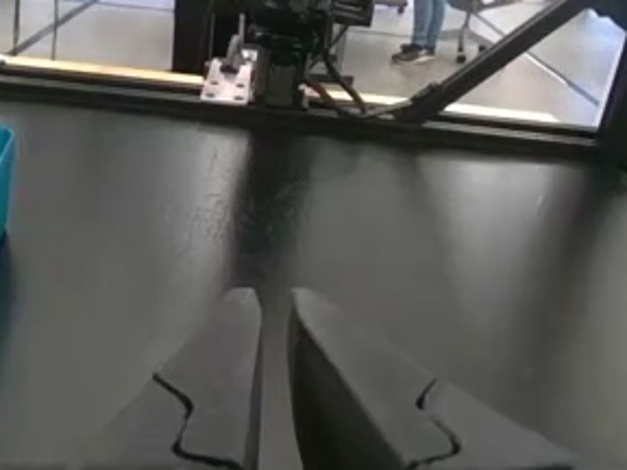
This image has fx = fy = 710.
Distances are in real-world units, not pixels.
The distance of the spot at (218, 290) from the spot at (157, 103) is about 35.9 centimeters.
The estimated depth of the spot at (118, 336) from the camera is 38.5 centimeters.
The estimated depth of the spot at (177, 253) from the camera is 47.7 centimeters.
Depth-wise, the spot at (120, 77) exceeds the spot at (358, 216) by 21.4 centimeters.
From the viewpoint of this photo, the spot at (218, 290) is 44.3 centimeters away.
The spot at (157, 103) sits 73.6 centimeters from the camera.
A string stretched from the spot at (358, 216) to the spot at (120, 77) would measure 37.3 centimeters.
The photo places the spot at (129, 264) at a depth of 45.3 centimeters.
